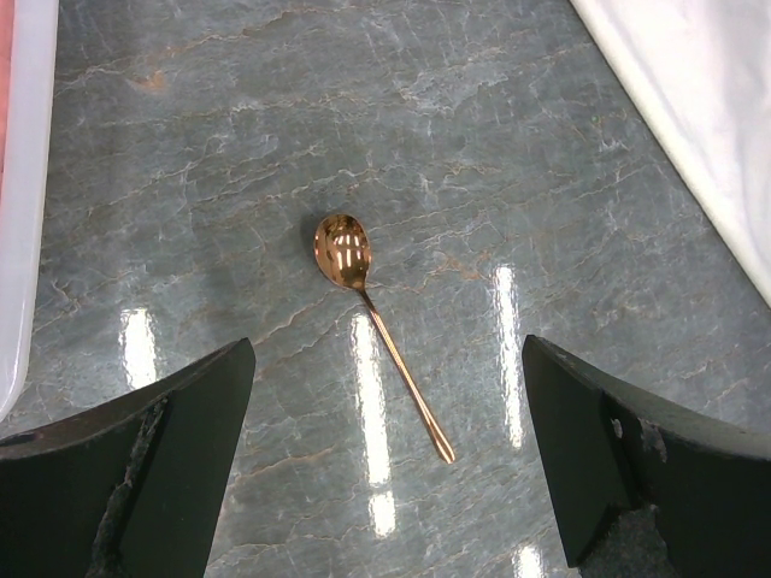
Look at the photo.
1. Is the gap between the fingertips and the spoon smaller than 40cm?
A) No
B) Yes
B
